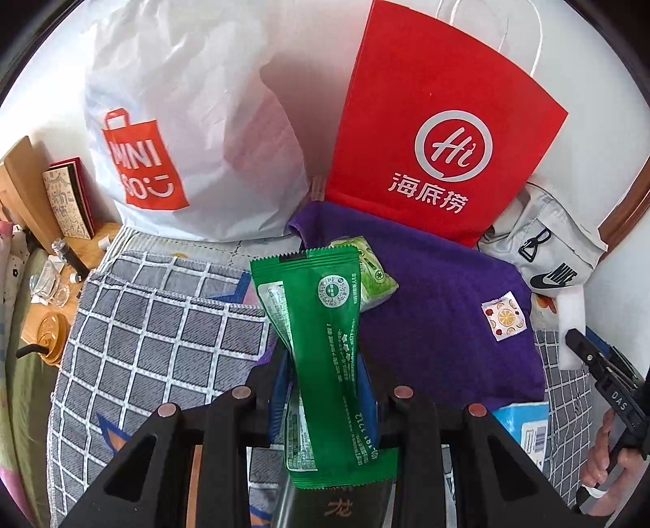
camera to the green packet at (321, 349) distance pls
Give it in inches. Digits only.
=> 3.9
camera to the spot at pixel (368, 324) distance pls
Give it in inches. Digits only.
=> 9.9
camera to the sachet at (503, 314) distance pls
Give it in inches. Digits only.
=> 11.0
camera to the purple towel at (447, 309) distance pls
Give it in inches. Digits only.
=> 11.0
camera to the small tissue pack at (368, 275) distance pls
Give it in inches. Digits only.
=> 9.6
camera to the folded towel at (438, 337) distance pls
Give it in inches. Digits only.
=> 10.2
